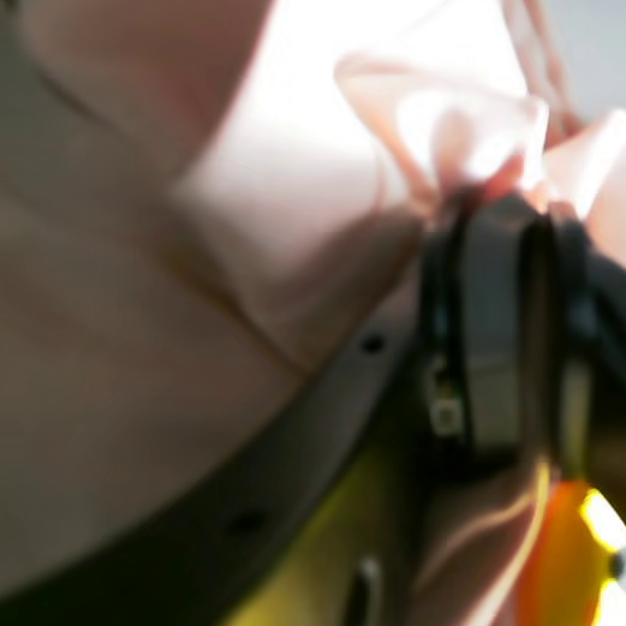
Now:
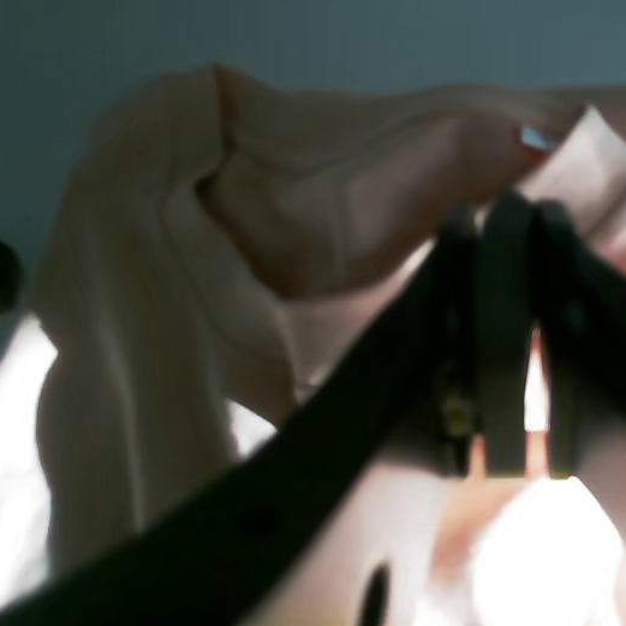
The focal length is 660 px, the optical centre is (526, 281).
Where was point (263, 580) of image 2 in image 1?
on the gripper
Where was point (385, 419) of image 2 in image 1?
on the gripper
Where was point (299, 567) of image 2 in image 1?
on the gripper
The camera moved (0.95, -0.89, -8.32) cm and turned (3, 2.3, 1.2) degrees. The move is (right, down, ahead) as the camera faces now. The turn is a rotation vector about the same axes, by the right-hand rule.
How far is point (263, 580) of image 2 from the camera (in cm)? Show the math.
Same point in image 1: it moves with the camera, so can't triangulate
Depth ~ 5.1 cm
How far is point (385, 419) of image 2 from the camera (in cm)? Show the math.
Same point in image 1: it moves with the camera, so can't triangulate
Depth ~ 7.1 cm
